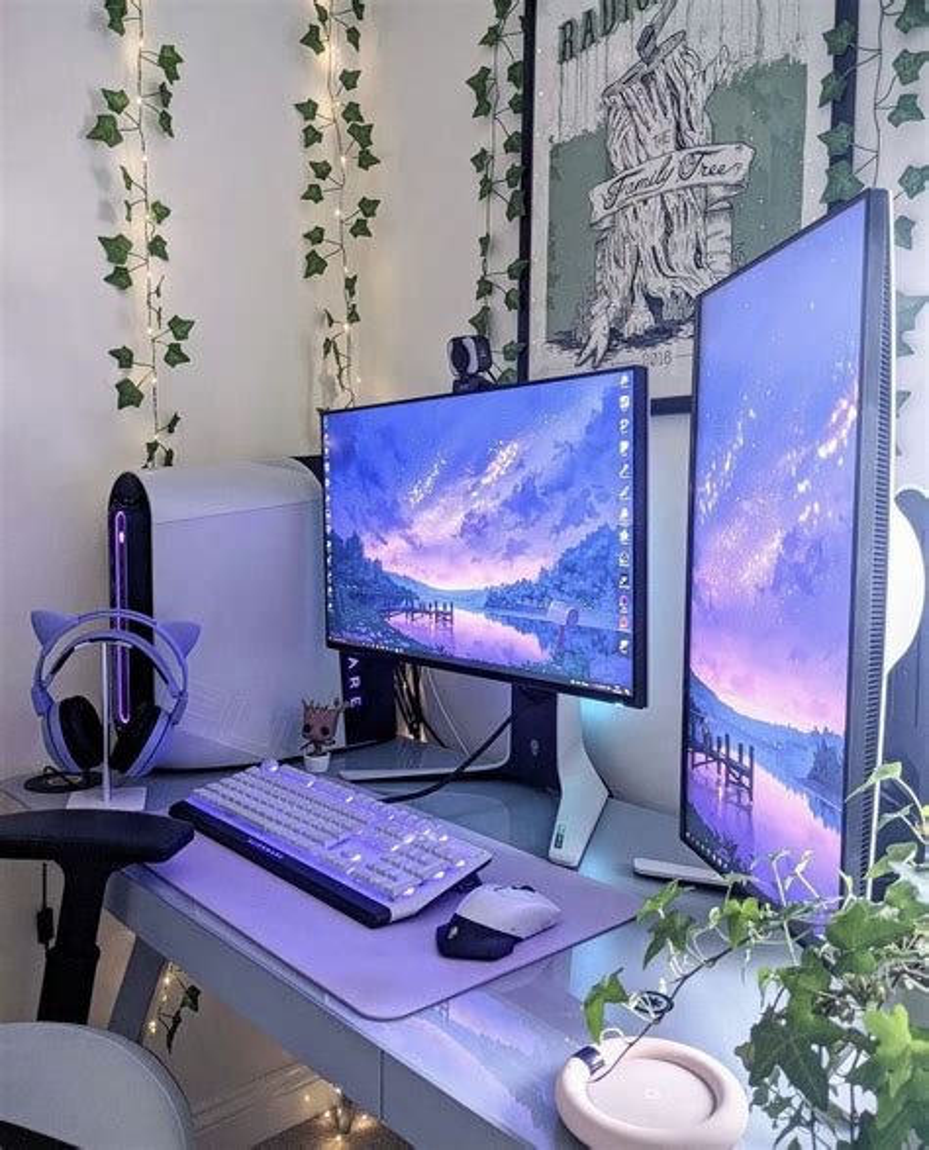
Prompt: is the camera less than 4 m away from the white mechanical keyboard
Yes or no?
Response: Yes

Prompt: is the camera less than 1.3 m away from the pc tower case
Yes or no?
Response: No

Prompt: is the camera less than 2 m away from the white computer mouse
Yes or no?
Response: Yes

Prompt: is the camera less than 0.7 m away from point (847,606)
Yes or no?
Response: No

Prompt: is the camera less than 3 m away from the computer monitor located at (792,555)
Yes or no?
Response: Yes

